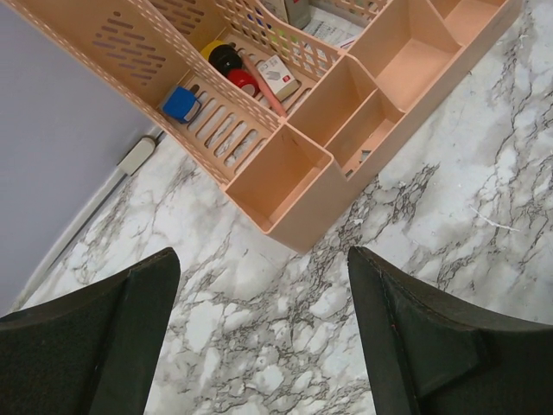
the spot at pixel (500,16) camera depth: 30.7cm
viewer distance to the spot at pixel (332,397): 29.6cm
the spot at pixel (232,36) depth value: 48.3cm
the spot at pixel (60,402)/the spot at pixel (351,67) farther from lens: The spot at pixel (351,67)
